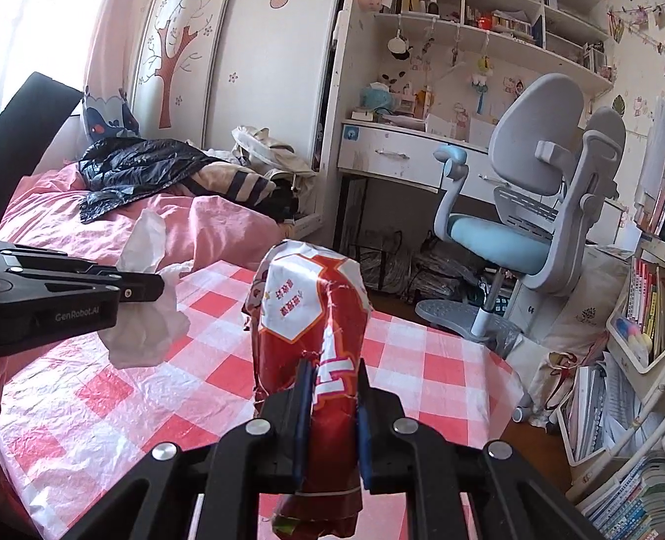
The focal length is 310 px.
Quick one: depth of the red snack bag at (x=313, y=299)? No need to be exact.
12 cm.
does the camera sit more than 80 cm from the point at (x=558, y=181)
No.
what depth is the point at (x=341, y=204) at
No need to be exact.
135 cm.
How far is the point at (x=558, y=181) to the red snack bag at (x=313, y=299)? No need to be exact.
70 cm.
What's the z-distance of the point at (x=334, y=136) from the camera? No need to be exact.
108 cm.
How far away does the point at (x=194, y=366) sit from the point where this was shot? No need to be exact.
30 cm.
I'd like the distance from the camera to the point at (x=120, y=125). No need to be exact.
112 cm.
Which one is more in the foreground, the point at (x=534, y=353) or the point at (x=200, y=128)?
The point at (x=534, y=353).
